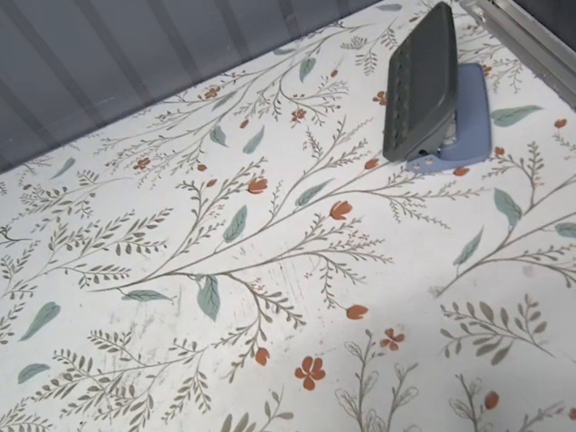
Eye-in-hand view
Of the two, the spot at pixel [544, 309] and the spot at pixel [244, 142], which is closest to the camera?
[1] the spot at pixel [244, 142]
[2] the spot at pixel [544, 309]
Answer: 2
Which is the more faraway one, the spot at pixel [2, 191] or the spot at pixel [240, 428]?
[1] the spot at pixel [2, 191]
[2] the spot at pixel [240, 428]
Answer: 1
Is the spot at pixel [530, 193] or is the spot at pixel [170, 159] the farther one from the camera?
[1] the spot at pixel [530, 193]
[2] the spot at pixel [170, 159]
Answer: 2
